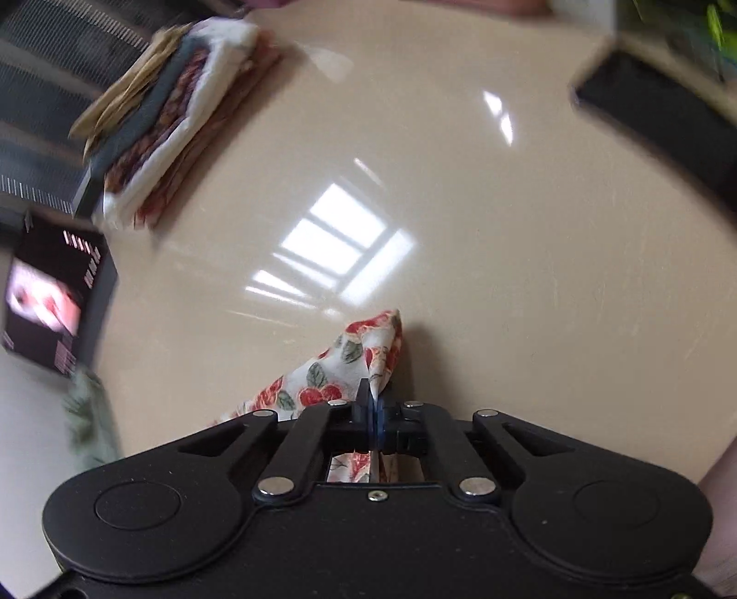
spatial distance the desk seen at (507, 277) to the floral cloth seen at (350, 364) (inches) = 3.5
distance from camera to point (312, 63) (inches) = 11.0
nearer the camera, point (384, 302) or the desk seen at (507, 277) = desk seen at (507, 277)
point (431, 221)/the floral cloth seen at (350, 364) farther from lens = point (431, 221)
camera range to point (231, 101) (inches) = 12.1
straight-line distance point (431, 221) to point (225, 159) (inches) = 9.5
